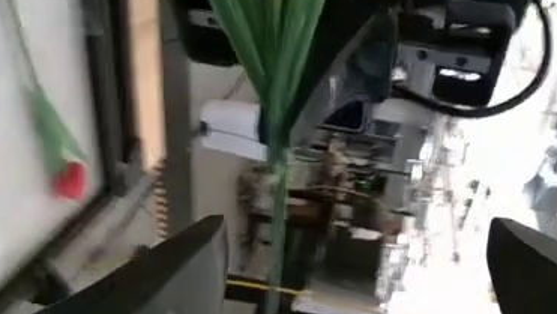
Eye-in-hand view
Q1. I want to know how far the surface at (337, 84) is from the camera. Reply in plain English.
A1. The estimated depth of the surface at (337, 84) from the camera is 24.0 centimeters.

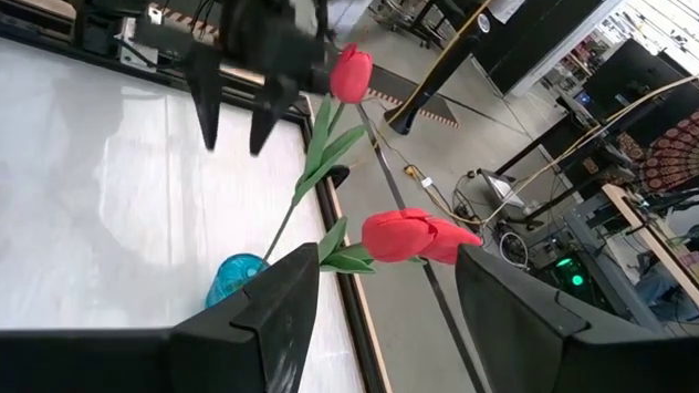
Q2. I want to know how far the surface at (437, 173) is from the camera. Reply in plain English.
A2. The estimated depth of the surface at (437, 173) from the camera is 306.4 centimeters.

